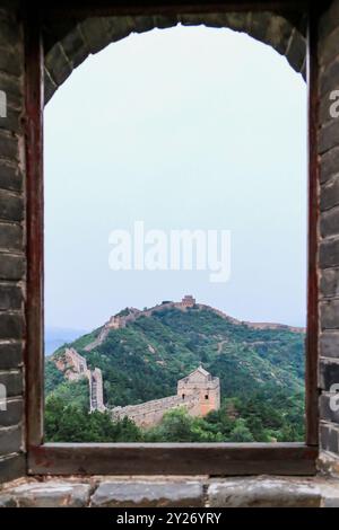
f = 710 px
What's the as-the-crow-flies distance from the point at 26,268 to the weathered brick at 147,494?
2.9 ft

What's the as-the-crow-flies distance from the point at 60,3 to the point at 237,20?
2.2 ft

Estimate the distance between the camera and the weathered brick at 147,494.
7.8 ft

